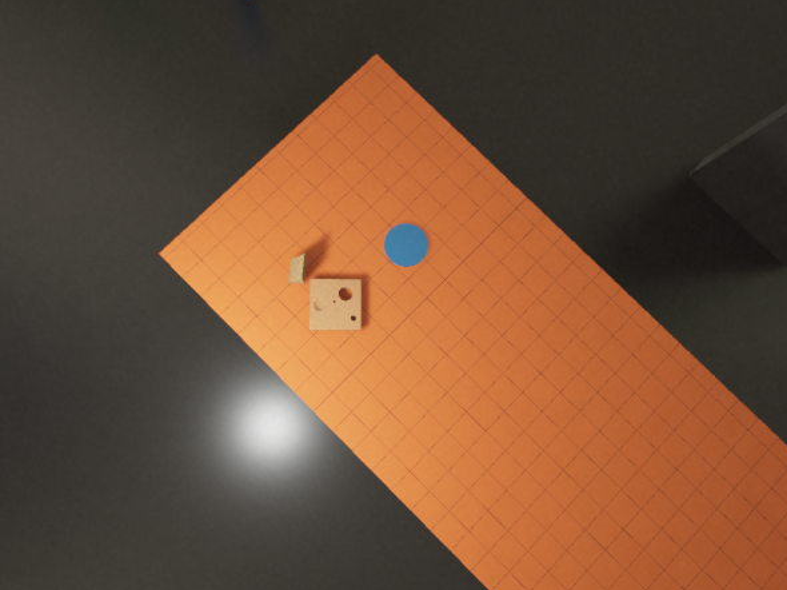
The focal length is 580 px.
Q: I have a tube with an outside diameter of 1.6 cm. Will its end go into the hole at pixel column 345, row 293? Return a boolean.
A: True
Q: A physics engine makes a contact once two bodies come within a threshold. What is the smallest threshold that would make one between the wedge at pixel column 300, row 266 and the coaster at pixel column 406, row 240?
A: 16.3 cm.
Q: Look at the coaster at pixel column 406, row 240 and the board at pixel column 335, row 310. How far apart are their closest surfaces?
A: 7.5 cm.
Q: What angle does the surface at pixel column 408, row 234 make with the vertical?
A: 90 deg.
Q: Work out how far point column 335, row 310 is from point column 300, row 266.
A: 11.2 cm.
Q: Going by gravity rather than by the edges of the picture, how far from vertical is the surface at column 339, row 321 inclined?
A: 90 deg.
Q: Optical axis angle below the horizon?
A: 80 deg.
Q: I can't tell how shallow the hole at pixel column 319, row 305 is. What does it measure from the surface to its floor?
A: 0.5 cm.
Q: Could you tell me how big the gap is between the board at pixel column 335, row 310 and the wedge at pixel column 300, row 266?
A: 1.3 cm.
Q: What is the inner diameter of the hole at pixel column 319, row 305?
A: 2.4 cm.
